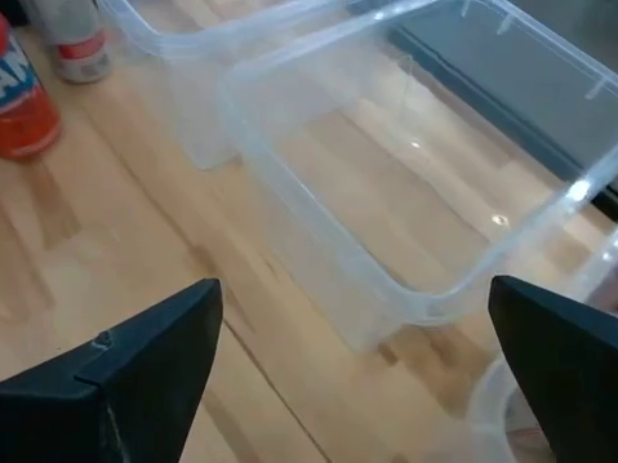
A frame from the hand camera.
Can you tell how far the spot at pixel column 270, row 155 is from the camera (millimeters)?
Its depth is about 219 millimeters.
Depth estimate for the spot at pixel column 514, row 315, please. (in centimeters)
It's 9.6 centimeters away.
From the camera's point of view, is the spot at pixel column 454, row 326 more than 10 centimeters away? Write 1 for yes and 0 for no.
1
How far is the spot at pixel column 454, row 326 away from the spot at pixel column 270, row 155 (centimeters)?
Estimated: 21.7 centimeters.
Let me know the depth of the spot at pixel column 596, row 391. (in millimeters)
I'd estimate 71 millimeters.
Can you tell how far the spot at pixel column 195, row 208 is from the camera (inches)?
The depth is 14.6 inches.
